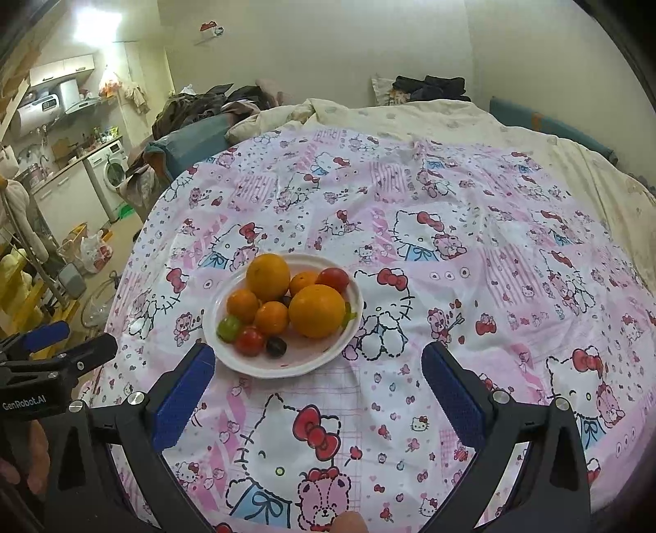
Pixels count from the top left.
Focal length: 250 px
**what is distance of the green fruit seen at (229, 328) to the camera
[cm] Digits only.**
27.4

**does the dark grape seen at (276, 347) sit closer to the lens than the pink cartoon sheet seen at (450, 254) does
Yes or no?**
Yes

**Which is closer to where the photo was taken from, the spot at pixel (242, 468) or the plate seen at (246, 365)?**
spot at pixel (242, 468)

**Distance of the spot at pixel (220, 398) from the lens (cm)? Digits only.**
23.5

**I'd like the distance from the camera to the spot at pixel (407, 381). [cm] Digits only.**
22.2

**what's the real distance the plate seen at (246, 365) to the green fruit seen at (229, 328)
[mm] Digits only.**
52

